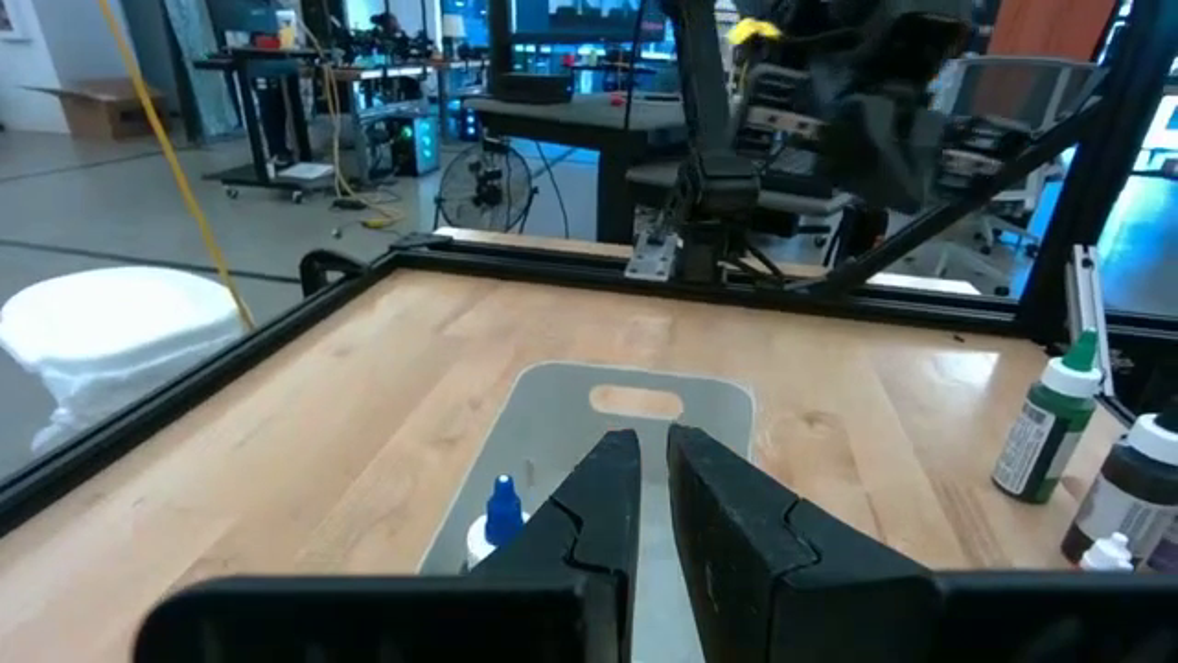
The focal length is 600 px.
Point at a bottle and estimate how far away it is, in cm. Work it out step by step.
Pixel: (1061, 396)
Edges: (1013, 496), (1095, 333)
Size in pixels = √((1095 - 1013)² + (496 - 333)²) = 182 px
Actual size ≈ 11.7 cm
Depth = focal length · actual size / size in pixels = 600 · 11.7 / 182 = 38.6 cm
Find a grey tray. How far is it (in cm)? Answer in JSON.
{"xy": [549, 426], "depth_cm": 38.0}
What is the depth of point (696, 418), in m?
0.359
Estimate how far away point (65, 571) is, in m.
0.314
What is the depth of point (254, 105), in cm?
388.1
